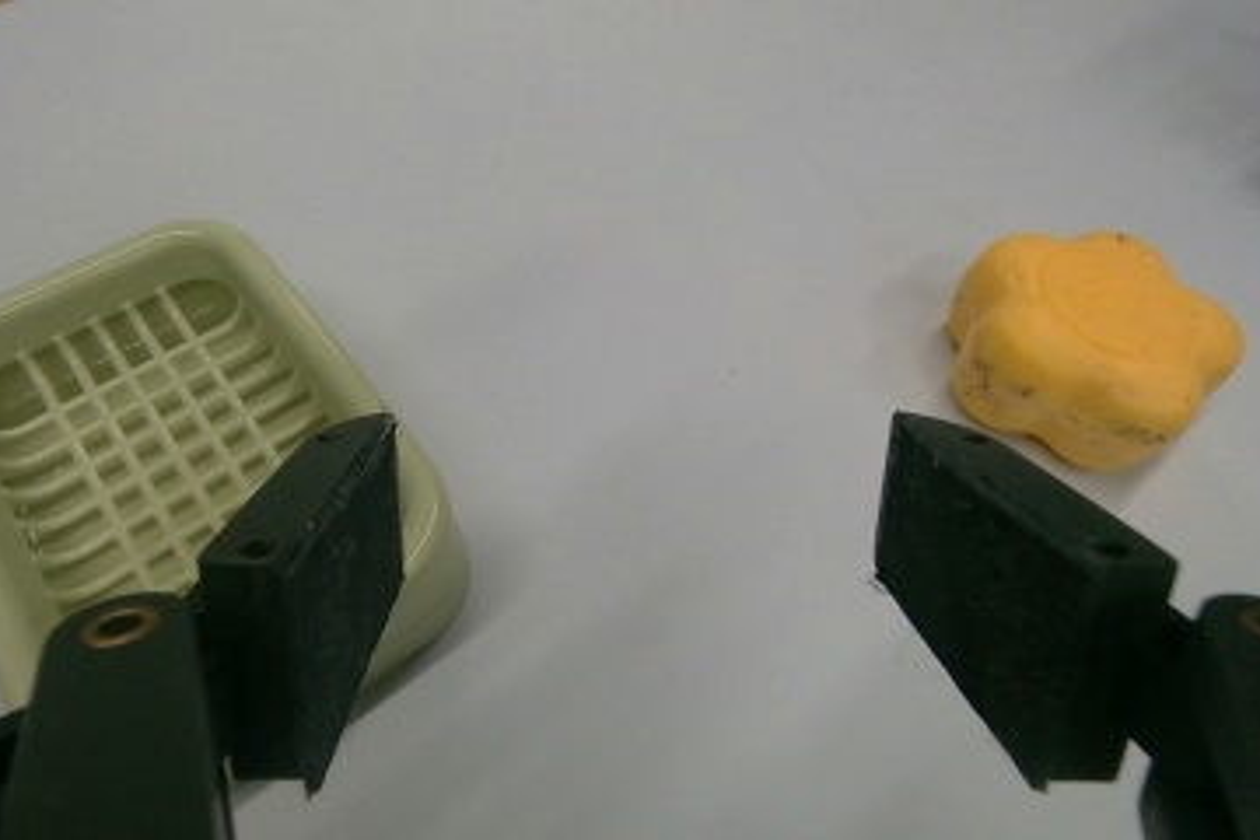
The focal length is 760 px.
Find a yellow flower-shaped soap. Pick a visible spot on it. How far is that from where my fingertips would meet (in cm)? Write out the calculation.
Where the fingertips would meet: at (625, 471), depth: about 11.4 cm
Yellow flower-shaped soap: at (1097, 348), depth: about 17.6 cm
Ahead = object depth - fingertip depth = 17.6 - 11.4 = 6.2 cm
Right of the fingertips: about 11.6 cm
Down from the fingertips: about -2.4 cm
Distance = sqrt(ahead^2 + right^2 + down^2) = sqrt(6.2^2 + 11.6^2 + (-2.4)^2) = 13.4 cm
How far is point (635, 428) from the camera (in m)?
0.201
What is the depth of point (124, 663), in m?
0.062
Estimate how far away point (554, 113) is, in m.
0.275
